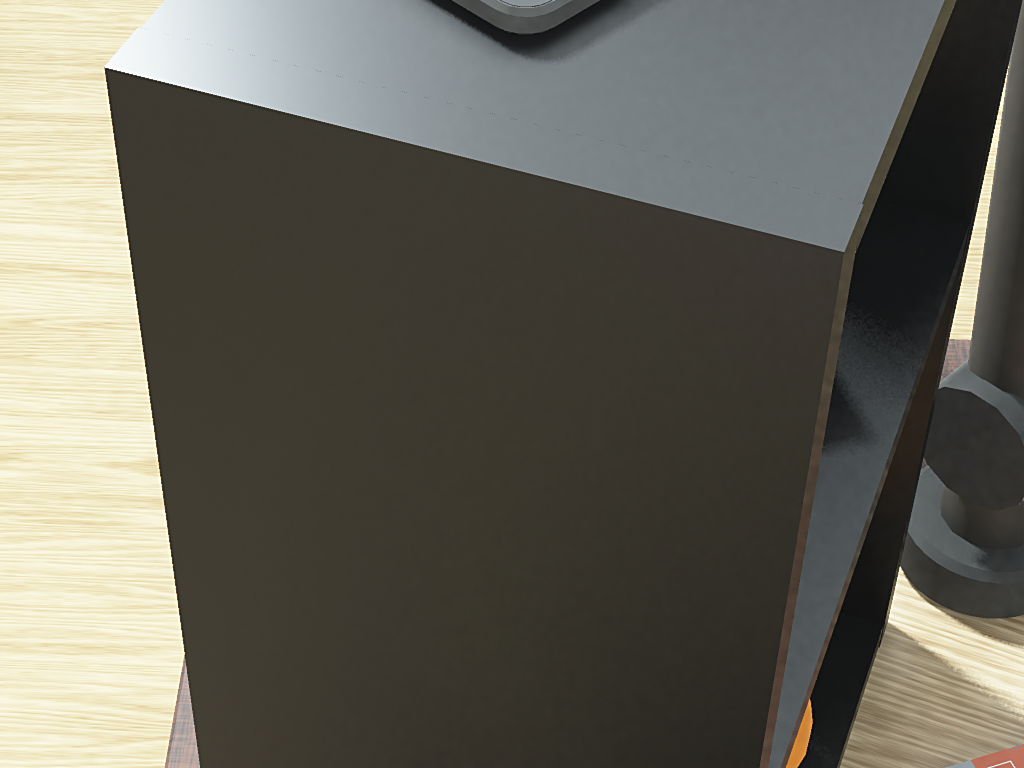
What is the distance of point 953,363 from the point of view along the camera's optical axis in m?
1.243

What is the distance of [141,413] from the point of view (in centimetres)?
241.4

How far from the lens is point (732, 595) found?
58.3cm

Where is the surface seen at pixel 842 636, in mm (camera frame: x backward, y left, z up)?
(-1076, -161, -123)

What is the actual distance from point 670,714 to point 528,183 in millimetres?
186

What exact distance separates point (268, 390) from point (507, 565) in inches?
3.21

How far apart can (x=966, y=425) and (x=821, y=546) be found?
0.287m

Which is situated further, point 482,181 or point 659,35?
point 659,35

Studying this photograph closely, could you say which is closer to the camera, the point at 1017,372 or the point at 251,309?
the point at 251,309

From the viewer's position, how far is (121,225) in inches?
103.82

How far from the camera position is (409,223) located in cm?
53.4

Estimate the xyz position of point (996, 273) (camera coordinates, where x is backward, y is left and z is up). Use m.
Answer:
(-0.990, -0.217, 0.050)

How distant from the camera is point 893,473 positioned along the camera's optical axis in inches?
39.80

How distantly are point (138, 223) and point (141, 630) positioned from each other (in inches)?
66.01

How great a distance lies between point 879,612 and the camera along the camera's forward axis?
1.077 metres

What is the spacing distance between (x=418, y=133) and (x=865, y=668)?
0.608 m

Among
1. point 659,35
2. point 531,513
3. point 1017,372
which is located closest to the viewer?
point 659,35

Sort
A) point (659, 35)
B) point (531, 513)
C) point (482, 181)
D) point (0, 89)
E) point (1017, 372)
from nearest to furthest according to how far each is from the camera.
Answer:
point (482, 181), point (659, 35), point (531, 513), point (1017, 372), point (0, 89)

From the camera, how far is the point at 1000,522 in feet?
3.546

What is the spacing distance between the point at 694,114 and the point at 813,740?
0.563 m

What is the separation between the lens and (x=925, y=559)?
1.099 m

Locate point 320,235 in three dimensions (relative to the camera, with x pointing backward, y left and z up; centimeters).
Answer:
(-54.8, 4.8, 3.7)

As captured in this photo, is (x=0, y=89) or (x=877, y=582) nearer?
(x=877, y=582)
